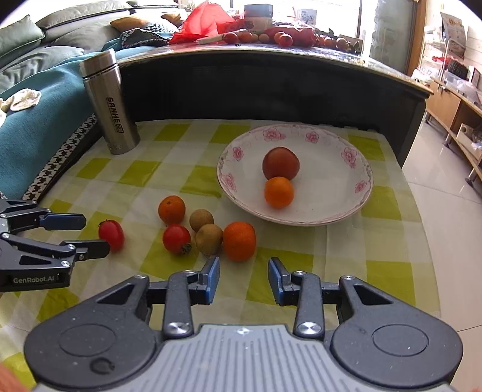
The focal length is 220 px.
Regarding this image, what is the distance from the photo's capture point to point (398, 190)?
252 mm

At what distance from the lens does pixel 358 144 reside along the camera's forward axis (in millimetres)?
317

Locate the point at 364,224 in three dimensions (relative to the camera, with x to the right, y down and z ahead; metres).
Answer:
(0.138, 0.016, 0.227)

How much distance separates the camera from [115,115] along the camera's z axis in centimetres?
30.5

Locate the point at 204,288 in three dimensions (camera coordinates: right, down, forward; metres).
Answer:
(-0.017, 0.036, 0.095)

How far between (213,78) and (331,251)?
325mm

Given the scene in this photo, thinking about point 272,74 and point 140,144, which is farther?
point 140,144

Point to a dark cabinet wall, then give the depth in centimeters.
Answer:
[271,88], 33.3 centimeters

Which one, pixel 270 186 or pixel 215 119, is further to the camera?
pixel 215 119

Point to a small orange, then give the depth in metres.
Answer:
(279, 192), 0.226 metres

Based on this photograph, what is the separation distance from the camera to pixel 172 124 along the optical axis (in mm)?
406

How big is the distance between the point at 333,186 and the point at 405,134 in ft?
0.783

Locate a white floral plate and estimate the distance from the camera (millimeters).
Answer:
(355,192), 232 millimeters

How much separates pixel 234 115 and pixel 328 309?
1.146ft

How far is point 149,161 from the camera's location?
13.08 inches

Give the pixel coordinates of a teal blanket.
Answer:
(36, 114)

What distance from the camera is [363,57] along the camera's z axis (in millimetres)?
452

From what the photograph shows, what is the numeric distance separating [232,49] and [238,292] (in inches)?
13.30

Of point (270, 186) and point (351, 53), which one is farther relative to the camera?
point (351, 53)

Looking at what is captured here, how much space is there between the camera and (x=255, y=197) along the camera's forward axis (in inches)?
10.08

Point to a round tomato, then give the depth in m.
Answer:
[177, 238], 0.210 m

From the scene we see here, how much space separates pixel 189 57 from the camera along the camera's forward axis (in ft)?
1.002

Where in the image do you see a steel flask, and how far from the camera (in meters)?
(110, 102), 0.285 meters
